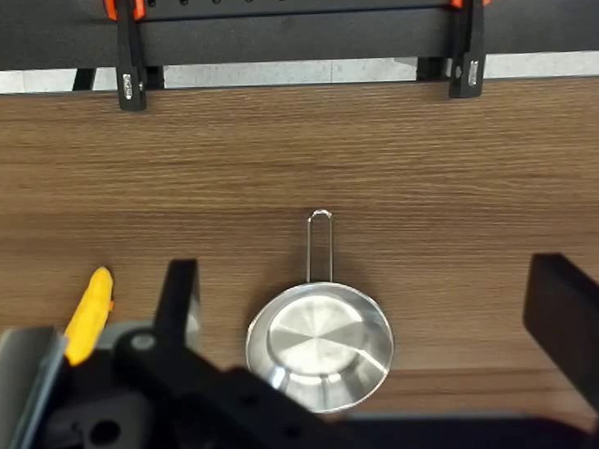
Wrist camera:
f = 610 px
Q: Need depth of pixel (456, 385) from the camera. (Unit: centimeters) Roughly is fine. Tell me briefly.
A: From the lens, pixel (456, 385) is about 60 centimetres away.
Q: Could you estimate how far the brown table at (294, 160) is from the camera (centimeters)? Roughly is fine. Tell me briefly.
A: The depth at the brown table at (294, 160) is 52 centimetres.
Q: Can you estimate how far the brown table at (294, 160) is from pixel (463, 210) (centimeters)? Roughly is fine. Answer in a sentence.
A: The distance from pixel (463, 210) to the brown table at (294, 160) is 15 centimetres.
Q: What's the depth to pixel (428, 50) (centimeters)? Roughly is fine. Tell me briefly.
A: Measured from the camera, pixel (428, 50) is 49 centimetres away.
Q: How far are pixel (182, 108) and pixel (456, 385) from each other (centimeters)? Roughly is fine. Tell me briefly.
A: The Euclidean distance from pixel (182, 108) to pixel (456, 385) measures 37 centimetres.
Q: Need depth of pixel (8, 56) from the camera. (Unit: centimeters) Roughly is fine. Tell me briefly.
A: The camera is separated from pixel (8, 56) by 47 centimetres.
